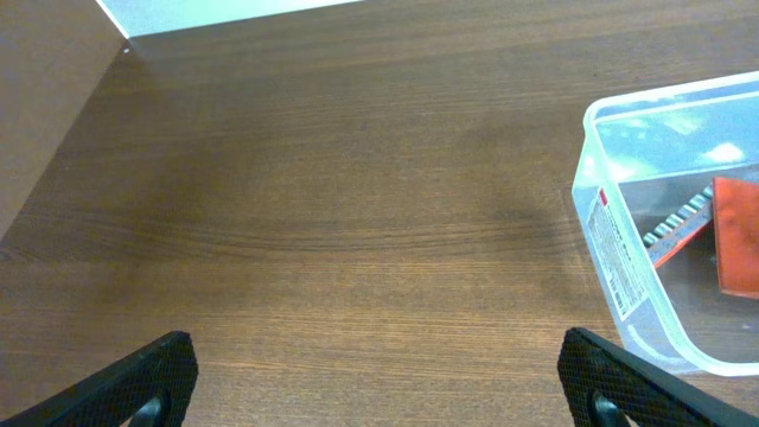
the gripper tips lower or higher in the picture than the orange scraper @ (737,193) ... lower
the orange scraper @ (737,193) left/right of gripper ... right
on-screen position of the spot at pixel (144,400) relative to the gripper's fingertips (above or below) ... below
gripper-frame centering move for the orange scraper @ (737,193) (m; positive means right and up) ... [0.276, -0.043]
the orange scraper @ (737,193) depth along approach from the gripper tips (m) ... 0.201
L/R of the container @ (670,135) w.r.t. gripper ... right
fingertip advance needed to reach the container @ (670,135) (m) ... 0.224
